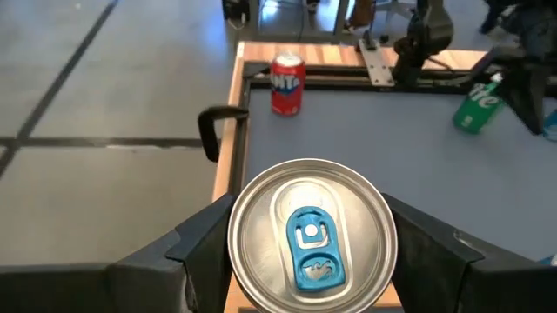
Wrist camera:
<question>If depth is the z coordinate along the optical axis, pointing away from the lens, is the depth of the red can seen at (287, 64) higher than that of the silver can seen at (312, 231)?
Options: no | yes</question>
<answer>yes</answer>
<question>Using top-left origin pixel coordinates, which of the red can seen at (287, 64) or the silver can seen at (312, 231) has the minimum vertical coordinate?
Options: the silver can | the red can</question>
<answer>the red can</answer>
